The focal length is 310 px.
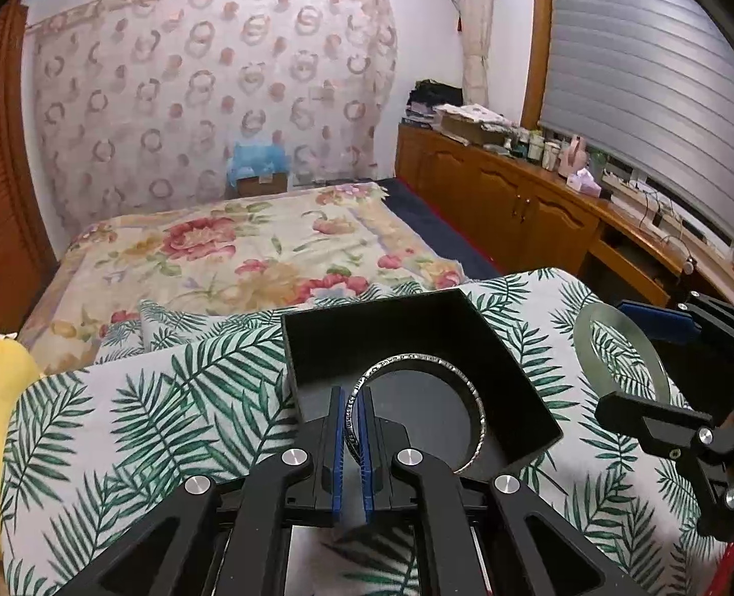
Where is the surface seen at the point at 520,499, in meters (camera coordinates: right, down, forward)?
(0.038, 0.048, 0.058)

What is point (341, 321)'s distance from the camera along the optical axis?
196 mm

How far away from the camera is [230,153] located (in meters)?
1.64

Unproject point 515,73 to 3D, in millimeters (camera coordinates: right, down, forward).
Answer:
(950, -1427, 1419)

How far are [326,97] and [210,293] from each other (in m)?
1.59

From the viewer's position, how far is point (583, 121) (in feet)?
3.97

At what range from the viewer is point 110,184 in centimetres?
132.1

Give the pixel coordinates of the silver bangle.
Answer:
(422, 365)

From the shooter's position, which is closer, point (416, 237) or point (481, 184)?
point (416, 237)

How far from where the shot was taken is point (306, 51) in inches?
56.12

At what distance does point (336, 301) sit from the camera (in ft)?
2.32

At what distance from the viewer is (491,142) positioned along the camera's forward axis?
1.46m

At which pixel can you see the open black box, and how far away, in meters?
[388,323], 0.210 meters

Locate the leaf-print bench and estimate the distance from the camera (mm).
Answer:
[148,409], 171 mm

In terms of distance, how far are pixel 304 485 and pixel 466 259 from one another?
955 mm

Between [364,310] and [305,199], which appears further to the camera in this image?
[305,199]

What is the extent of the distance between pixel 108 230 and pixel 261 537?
4.296 feet

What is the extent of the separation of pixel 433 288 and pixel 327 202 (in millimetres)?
623

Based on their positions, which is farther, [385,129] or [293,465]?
[385,129]

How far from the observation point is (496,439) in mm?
182
